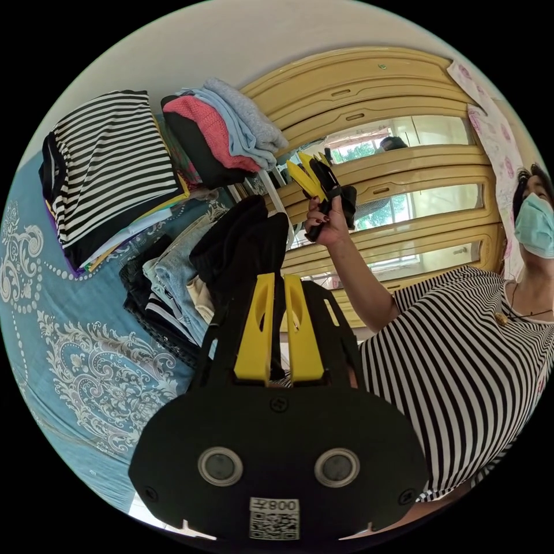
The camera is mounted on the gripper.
In this image, the depth of the spot at pixel <255, 253> is roughly 25.6 cm.
In camera coordinates, the spot at pixel <322, 268> has a depth of 101.3 cm.
From the viewpoint of this photo, the spot at pixel <230, 370> is 6.3 cm away.
Comparing the spot at pixel <362, 179> and the spot at pixel <176, 363>, the smaller distance from the camera belongs to the spot at pixel <176, 363>.
